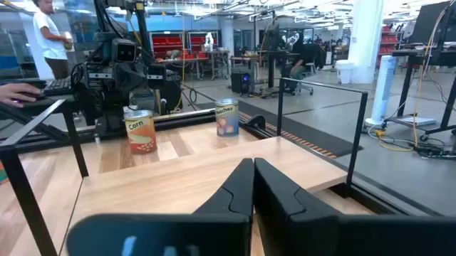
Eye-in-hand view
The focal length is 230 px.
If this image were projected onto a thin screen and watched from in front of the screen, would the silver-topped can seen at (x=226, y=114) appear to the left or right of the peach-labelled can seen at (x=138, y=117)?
right

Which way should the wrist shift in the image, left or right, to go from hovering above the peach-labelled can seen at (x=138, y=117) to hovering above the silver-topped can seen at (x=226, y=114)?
right

